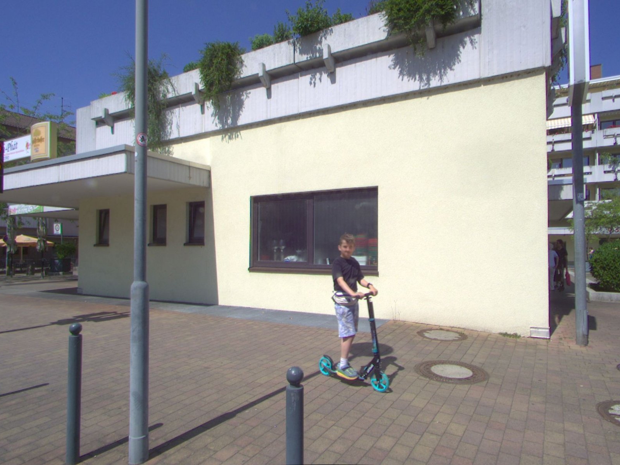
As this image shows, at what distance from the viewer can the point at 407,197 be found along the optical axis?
6578 millimetres

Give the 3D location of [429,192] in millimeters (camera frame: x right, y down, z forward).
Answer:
(2038, -646, 6391)

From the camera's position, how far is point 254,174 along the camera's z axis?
27.2ft

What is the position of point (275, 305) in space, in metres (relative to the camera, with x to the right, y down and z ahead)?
(-0.70, 1.46, 7.89)

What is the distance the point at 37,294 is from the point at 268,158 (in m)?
7.97

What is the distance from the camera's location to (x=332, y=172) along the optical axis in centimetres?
734

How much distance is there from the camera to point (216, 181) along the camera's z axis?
8.88 metres

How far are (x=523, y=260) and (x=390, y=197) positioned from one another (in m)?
2.33

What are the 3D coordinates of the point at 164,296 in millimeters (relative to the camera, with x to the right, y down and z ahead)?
(-3619, 1540, 9611)

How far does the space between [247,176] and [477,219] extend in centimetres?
481

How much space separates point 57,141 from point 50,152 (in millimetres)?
278

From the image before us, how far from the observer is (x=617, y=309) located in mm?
8530

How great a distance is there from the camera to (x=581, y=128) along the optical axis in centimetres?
518

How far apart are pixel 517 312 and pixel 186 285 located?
6905 mm

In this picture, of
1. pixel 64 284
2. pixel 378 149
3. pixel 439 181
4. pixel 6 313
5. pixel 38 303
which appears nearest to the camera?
pixel 439 181

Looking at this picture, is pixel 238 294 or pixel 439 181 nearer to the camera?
pixel 439 181

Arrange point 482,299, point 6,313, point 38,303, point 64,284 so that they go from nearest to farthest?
point 482,299
point 6,313
point 38,303
point 64,284

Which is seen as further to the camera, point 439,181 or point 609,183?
point 609,183

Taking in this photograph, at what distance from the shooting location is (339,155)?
7.21 meters

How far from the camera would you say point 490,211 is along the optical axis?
591 centimetres

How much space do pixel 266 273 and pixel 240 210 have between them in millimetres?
1493

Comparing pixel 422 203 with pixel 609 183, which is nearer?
pixel 422 203

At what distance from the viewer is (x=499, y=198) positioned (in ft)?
19.2
